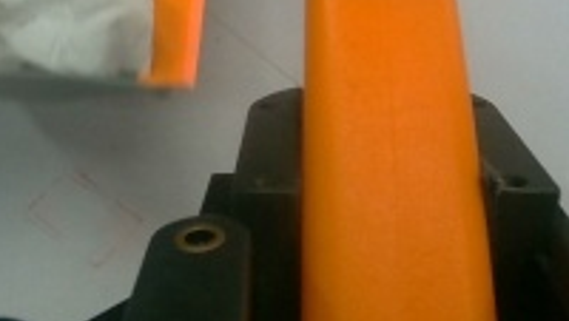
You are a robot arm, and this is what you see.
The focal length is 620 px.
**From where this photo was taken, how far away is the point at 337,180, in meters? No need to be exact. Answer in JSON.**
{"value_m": 0.08}

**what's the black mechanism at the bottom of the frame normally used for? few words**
gripping and holding objects

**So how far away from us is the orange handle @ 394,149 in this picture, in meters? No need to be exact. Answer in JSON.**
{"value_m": 0.08}

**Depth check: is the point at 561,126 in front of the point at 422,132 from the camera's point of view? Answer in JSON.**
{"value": false}

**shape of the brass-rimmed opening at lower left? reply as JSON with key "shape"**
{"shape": "round"}

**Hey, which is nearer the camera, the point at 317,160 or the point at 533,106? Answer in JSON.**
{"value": "point at 317,160"}

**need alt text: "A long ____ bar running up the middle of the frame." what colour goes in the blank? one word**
orange

